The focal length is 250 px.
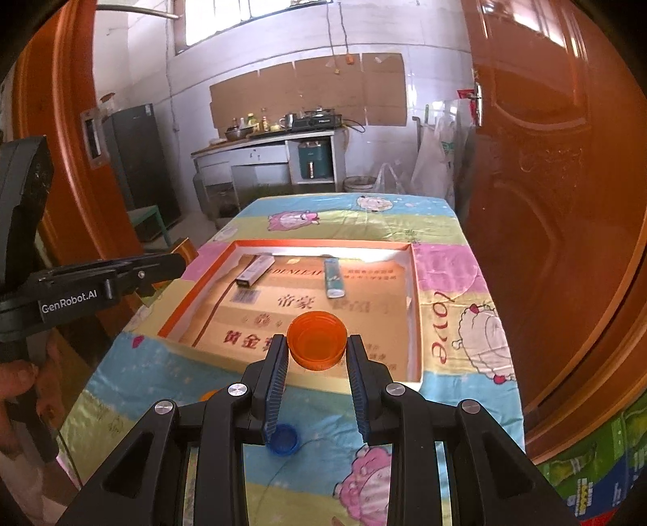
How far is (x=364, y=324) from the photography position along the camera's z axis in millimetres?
279

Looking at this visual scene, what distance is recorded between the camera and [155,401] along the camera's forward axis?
0.216 m

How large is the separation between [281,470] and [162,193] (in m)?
2.951

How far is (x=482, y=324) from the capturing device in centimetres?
25.7

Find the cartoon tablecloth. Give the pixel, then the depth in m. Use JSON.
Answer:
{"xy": [449, 263], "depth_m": 0.360}

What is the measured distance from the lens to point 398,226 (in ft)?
1.553

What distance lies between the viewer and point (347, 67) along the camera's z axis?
1.473 metres

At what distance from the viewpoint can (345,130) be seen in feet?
5.681

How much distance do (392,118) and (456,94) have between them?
61.9 centimetres

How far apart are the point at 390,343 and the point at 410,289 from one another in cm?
8.7

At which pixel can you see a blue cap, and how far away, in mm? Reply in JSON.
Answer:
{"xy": [285, 441], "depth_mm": 181}

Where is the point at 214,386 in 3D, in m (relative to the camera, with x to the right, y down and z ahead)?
(-0.113, 0.117, 0.235)

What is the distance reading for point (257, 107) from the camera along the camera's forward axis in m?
1.835

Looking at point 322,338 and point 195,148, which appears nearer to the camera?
point 322,338

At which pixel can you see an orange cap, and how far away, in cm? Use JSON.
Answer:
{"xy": [317, 342], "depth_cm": 12.2}

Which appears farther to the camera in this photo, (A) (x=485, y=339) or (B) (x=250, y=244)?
(B) (x=250, y=244)

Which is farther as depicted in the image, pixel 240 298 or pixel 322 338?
pixel 240 298

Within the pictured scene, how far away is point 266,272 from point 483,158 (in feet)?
2.927

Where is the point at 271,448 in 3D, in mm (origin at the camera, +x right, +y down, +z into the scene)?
(-41, 149, 178)

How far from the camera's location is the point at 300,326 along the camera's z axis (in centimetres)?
12.6
